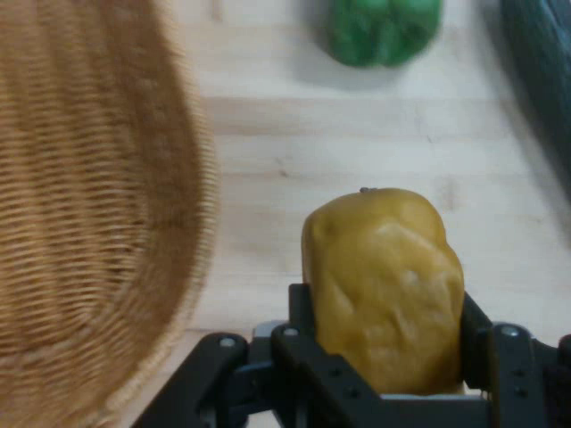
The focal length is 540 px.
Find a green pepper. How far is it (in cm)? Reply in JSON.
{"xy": [382, 30], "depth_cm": 31.4}
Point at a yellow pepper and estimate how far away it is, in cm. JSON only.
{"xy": [384, 286], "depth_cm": 14.7}
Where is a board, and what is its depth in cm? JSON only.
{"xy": [312, 144], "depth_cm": 34.0}
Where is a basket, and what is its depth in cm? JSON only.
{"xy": [89, 205], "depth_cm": 31.7}
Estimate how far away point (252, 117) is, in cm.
34.2
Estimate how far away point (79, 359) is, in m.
0.295
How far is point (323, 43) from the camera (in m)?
0.351
